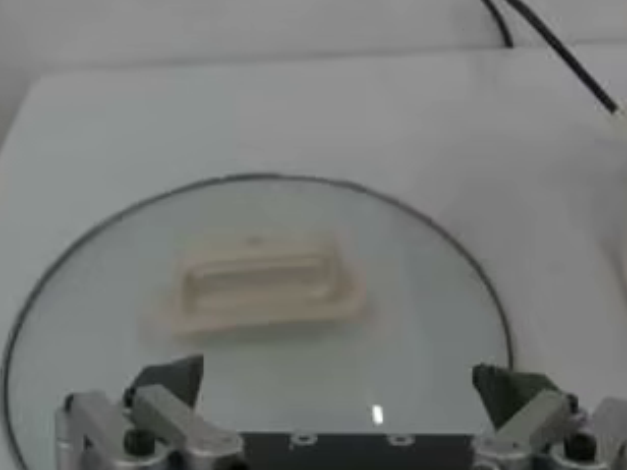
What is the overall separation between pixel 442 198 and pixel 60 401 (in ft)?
0.901

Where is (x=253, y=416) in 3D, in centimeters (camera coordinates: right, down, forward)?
(-2.9, 8.8, 32.9)

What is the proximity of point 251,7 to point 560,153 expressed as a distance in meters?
0.289

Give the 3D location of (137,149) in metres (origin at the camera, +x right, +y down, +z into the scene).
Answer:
(-0.134, -0.065, 0.507)

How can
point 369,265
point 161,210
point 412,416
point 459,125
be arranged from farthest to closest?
point 459,125
point 161,210
point 369,265
point 412,416

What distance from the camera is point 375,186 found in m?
0.474

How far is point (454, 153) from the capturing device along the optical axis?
50.8 cm

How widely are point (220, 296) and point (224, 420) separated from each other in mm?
62

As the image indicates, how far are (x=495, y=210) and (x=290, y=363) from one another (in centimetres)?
18.9

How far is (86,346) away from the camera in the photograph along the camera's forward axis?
0.360 metres

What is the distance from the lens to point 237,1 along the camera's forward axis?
0.582 m

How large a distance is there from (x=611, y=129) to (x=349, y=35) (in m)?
0.242

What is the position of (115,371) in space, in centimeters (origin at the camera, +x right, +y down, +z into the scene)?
(-10.3, 7.0, 34.7)

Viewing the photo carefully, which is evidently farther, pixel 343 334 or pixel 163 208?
pixel 163 208

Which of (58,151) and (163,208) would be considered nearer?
(163,208)

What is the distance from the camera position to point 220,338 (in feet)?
1.195

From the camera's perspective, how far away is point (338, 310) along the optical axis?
353 millimetres

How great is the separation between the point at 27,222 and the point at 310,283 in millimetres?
212

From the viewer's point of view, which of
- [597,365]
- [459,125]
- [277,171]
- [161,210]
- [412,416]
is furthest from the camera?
[459,125]

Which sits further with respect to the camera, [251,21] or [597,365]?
[251,21]

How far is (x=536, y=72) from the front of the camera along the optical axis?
24.17 inches

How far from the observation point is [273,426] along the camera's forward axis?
325mm

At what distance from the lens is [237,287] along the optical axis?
34.7 cm
